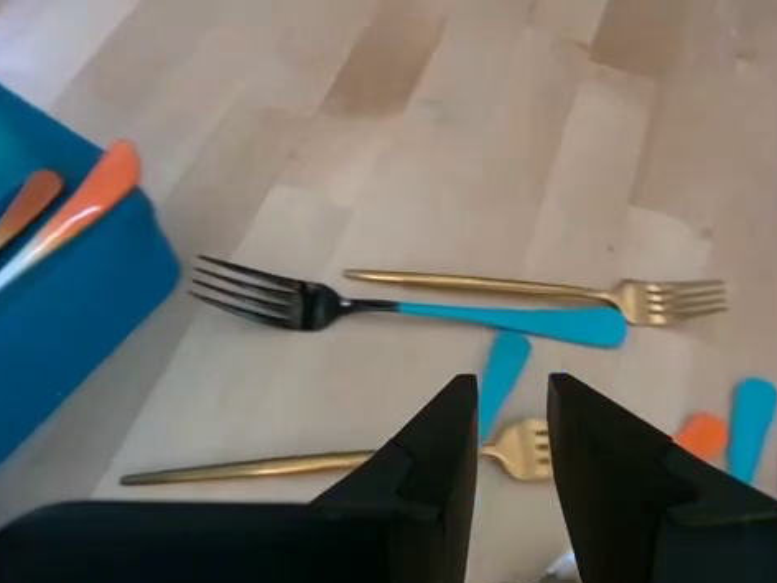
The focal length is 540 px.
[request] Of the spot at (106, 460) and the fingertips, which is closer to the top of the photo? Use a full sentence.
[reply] The fingertips are nearer the top of the photo than the spot at (106, 460).
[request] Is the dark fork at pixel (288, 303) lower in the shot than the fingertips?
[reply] No.
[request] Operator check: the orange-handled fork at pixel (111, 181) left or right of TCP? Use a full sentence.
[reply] In the photo, the orange-handled fork at pixel (111, 181) is found to the left of the gripper.
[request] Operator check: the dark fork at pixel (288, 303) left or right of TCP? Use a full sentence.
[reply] In the photo, the dark fork at pixel (288, 303) is found to the left of the gripper.
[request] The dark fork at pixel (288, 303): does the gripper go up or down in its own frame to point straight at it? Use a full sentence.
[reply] In the gripper's frame, pointing straight at the dark fork at pixel (288, 303) requires the gripper to move down.
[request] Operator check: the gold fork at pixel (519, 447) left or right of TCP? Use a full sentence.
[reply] In the photo, the gold fork at pixel (519, 447) is found to the right of the gripper.
